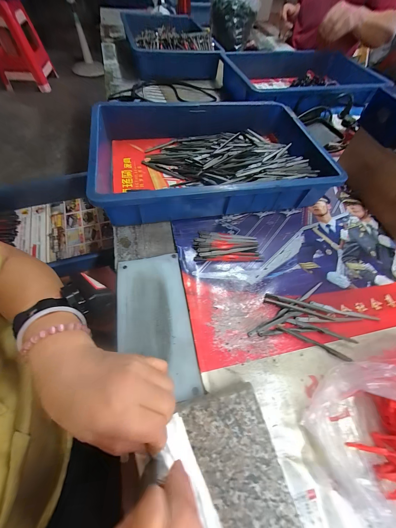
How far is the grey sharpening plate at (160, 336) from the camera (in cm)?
28.6
